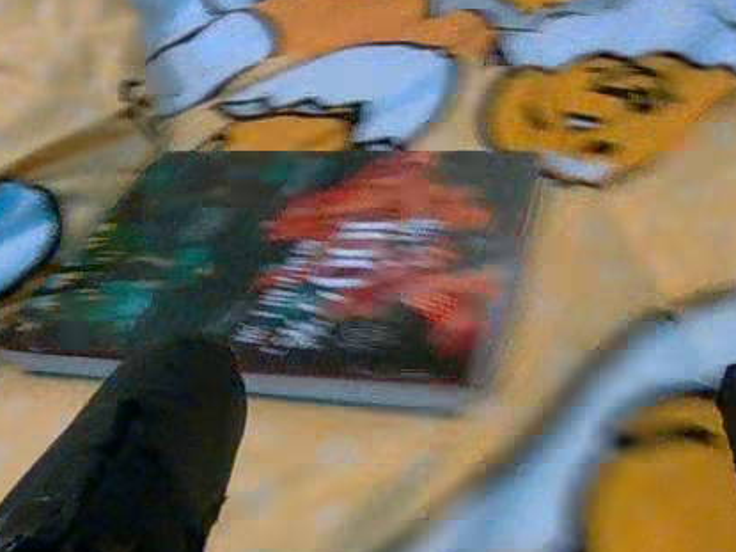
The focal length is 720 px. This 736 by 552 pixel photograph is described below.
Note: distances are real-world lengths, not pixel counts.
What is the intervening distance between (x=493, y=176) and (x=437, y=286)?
75 millimetres

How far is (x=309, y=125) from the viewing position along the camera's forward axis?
392mm

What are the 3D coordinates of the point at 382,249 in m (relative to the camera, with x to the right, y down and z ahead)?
(0.006, -0.010, 0.285)

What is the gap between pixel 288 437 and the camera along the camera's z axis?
9.28 inches

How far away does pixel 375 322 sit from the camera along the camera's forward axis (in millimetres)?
251

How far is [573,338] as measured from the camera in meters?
0.231

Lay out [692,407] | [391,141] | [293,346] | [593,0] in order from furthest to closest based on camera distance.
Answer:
1. [593,0]
2. [391,141]
3. [293,346]
4. [692,407]

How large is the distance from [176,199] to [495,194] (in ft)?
0.512

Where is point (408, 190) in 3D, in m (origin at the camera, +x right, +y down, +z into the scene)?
(0.018, -0.037, 0.316)

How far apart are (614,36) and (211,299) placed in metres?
0.270

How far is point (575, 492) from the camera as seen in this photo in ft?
0.631

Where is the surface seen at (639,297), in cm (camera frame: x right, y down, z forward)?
(9.3, 0.7, 24.0)

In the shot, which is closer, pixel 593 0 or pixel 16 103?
pixel 16 103

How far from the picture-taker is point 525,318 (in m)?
0.241

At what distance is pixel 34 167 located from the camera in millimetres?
346

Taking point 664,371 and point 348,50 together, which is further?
point 348,50

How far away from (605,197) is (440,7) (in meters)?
0.253

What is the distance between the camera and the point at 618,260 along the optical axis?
0.842ft

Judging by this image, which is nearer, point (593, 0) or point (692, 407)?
point (692, 407)

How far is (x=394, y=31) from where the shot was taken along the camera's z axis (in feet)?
1.541

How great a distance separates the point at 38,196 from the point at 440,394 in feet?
0.724

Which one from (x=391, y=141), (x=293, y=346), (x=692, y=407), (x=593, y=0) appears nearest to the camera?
(x=692, y=407)

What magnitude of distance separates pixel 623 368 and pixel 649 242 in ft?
0.213
